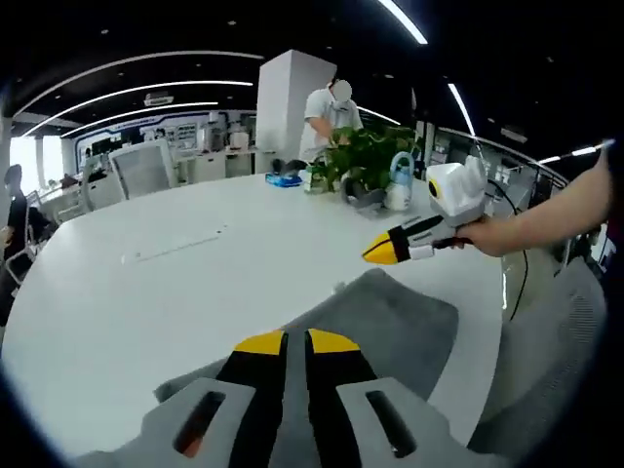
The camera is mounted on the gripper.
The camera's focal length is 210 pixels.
the spot at <253, 234> depth from viewpoint	0.461 metres
the spot at <318, 298> depth	0.294 metres
range to the spot at <437, 136>	5.263 metres
